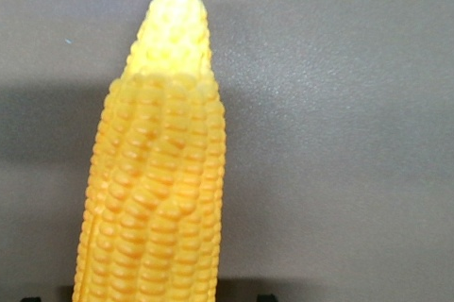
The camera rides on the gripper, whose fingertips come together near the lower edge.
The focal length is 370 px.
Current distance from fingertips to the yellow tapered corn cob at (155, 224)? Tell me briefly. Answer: 6.9 cm from the fingertips.
